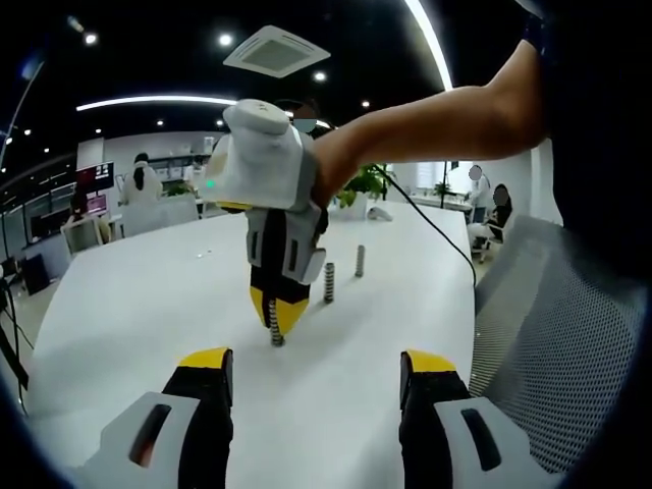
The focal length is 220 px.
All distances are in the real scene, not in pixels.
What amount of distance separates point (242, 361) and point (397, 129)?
0.904 ft

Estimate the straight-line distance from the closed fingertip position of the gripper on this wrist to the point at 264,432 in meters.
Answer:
0.090

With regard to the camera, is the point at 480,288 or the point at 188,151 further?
the point at 188,151

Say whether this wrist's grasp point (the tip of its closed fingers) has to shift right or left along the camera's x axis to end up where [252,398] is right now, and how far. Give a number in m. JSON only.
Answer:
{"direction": "left", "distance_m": 0.064}

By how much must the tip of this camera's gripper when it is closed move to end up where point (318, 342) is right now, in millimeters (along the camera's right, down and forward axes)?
(-8, 41, 110)

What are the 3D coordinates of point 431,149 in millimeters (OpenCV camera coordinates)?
(110, -105, 179)

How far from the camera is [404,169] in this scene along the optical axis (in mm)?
4515

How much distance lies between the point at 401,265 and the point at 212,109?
207.88 inches

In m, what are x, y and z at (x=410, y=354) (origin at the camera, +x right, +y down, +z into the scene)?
(0.046, 0.053, 0.098)

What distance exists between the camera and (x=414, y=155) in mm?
189

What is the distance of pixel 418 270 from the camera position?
0.418 meters

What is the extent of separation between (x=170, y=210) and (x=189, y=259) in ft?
2.506

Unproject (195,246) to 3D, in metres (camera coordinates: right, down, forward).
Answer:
(-0.389, -0.022, 0.576)

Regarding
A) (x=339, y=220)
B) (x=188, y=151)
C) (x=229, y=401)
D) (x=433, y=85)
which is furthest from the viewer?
(x=188, y=151)

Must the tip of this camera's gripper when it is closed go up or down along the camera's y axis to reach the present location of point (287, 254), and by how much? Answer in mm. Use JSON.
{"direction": "up", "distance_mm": 58}

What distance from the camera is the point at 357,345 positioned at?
220 mm

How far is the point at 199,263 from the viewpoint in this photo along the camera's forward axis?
440 millimetres

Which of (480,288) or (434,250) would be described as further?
(434,250)

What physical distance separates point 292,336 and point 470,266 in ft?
1.465

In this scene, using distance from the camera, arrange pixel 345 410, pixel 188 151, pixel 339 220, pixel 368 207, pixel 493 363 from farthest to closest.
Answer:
1. pixel 188 151
2. pixel 368 207
3. pixel 339 220
4. pixel 493 363
5. pixel 345 410

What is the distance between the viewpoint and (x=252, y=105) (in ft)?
0.362

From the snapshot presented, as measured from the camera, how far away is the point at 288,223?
0.179 metres

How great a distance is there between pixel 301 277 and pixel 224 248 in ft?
1.504

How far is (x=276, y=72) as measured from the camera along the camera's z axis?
6.994 feet

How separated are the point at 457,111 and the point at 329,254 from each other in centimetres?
41.2

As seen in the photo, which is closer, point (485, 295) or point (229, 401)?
point (229, 401)

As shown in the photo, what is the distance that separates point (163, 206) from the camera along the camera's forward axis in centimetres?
93.3
